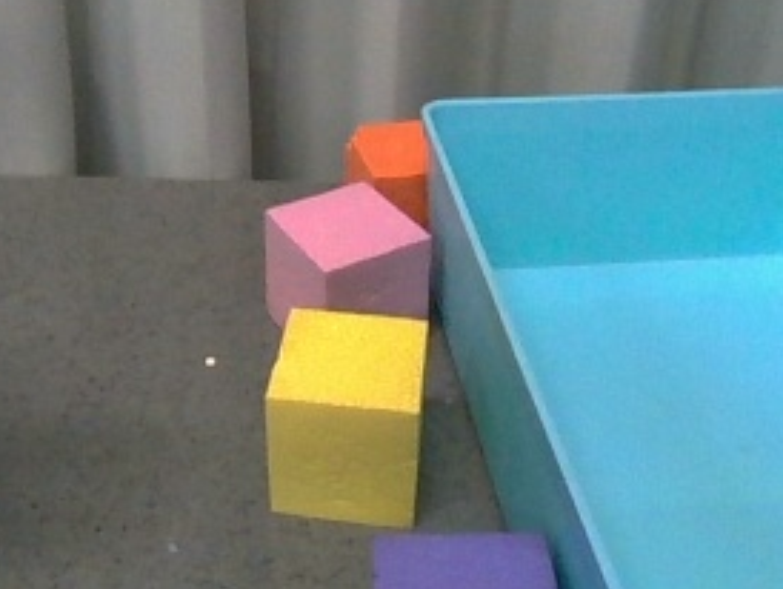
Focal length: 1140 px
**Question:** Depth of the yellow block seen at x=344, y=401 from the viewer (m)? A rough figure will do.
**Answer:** 0.43 meters

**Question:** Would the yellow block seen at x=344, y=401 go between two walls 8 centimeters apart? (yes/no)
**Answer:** yes

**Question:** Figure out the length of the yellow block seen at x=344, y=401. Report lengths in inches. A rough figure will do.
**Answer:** 3 inches

